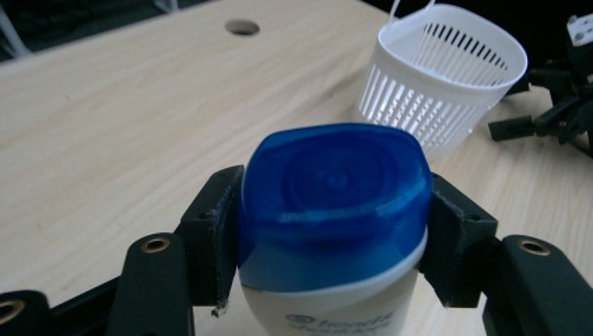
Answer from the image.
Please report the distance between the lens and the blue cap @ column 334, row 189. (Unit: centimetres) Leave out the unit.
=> 7.7
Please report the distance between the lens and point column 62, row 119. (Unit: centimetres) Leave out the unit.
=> 27.4
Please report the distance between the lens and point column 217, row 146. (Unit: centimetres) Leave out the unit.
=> 28.3
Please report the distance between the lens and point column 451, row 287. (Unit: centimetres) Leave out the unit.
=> 7.4
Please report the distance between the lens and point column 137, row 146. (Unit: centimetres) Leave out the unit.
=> 26.8
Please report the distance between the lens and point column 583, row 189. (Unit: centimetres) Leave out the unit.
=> 32.5
